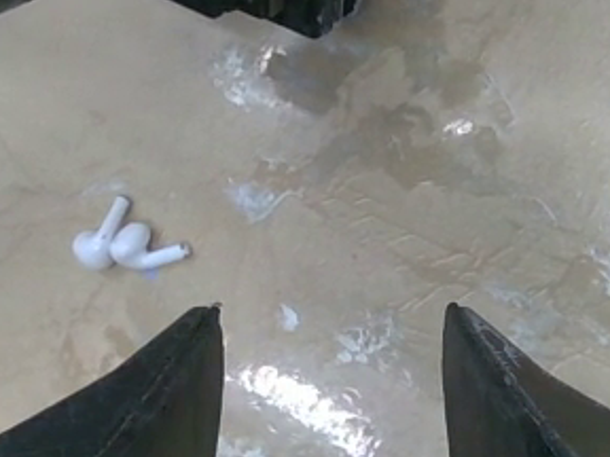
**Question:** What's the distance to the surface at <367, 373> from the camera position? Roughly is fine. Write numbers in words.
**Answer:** Two hundred ninety-one millimetres.

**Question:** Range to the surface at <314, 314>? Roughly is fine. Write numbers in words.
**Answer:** Three hundred three millimetres.

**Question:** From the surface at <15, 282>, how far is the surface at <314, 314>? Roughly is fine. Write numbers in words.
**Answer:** One hundred forty millimetres.

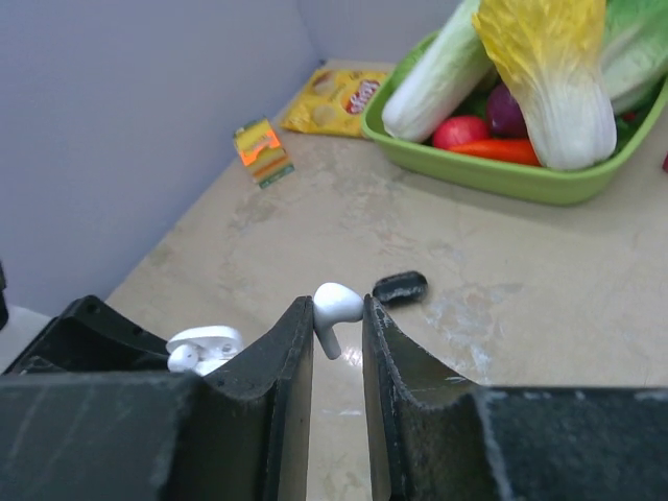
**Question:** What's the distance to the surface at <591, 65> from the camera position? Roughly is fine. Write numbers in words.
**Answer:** Three hundred eighty-six millimetres.

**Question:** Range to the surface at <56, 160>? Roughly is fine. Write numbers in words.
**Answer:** Six hundred millimetres.

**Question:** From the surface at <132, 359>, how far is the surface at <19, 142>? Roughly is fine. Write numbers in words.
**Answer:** Four hundred seventy-nine millimetres.

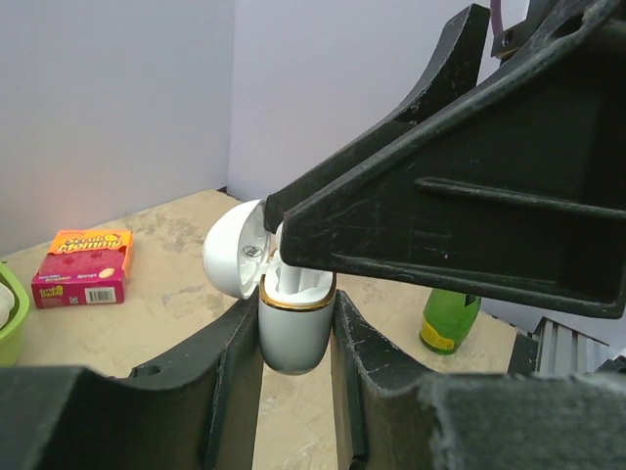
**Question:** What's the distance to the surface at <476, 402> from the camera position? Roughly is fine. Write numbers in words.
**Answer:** Thirty-two millimetres.

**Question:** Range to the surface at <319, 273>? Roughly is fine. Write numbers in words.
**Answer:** One hundred thirteen millimetres.

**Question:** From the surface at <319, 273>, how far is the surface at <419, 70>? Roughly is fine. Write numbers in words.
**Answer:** Five hundred ninety-seven millimetres.

